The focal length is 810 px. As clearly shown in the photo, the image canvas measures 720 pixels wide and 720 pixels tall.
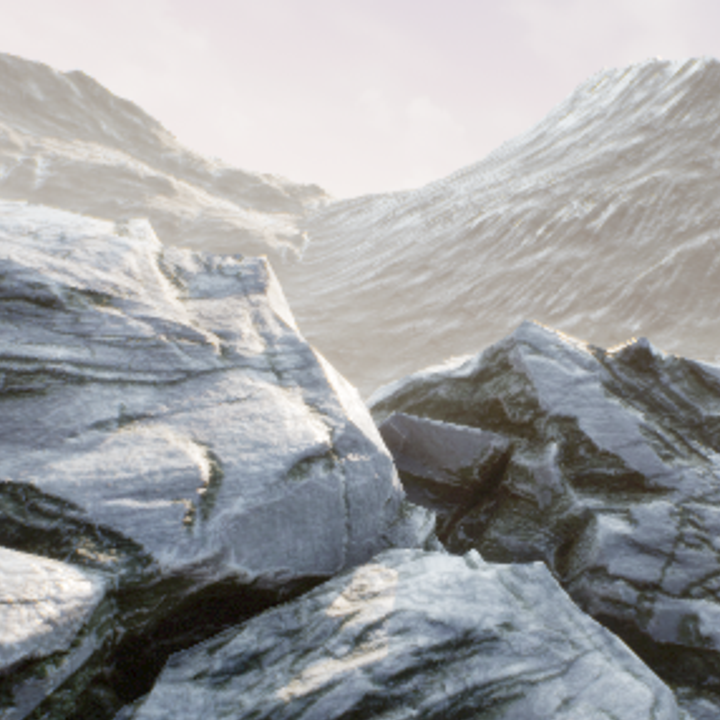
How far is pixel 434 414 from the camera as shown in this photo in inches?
786

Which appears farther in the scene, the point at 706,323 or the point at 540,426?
the point at 706,323

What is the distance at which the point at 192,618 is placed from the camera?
10.6 meters

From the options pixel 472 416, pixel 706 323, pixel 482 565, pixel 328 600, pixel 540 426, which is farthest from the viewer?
pixel 706 323

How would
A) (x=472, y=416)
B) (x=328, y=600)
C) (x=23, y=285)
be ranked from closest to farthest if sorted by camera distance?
1. (x=328, y=600)
2. (x=23, y=285)
3. (x=472, y=416)

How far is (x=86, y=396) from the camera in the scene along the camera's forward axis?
12609 mm

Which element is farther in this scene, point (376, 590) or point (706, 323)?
point (706, 323)

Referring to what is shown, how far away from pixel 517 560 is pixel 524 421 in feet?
10.3

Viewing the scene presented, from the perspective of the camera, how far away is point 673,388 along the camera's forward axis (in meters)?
17.5

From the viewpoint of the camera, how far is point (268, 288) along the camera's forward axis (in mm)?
17463

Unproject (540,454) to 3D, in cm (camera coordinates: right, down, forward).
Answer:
(371, 197, 1592)

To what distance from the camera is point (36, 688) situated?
26.9ft

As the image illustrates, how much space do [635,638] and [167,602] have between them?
7349 millimetres

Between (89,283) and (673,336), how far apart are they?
68518 mm

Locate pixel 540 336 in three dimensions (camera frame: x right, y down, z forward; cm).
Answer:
(420, -48, 1826)

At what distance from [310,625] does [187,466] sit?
278cm

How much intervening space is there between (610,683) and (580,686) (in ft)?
1.35

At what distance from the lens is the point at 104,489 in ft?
34.9

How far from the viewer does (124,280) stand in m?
15.6

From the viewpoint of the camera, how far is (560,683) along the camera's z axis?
9695 mm

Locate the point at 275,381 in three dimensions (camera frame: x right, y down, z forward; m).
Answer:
(-1.37, 0.45, 14.26)

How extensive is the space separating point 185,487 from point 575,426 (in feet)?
27.6

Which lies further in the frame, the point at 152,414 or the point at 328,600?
the point at 152,414
